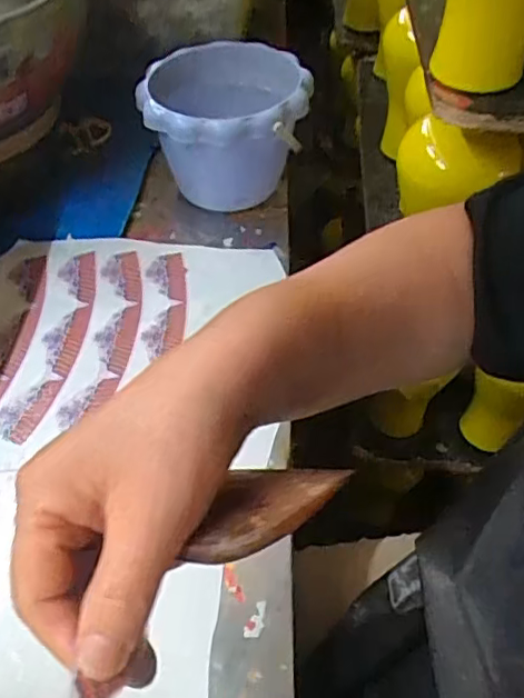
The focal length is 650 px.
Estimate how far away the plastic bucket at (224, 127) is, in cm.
65.4
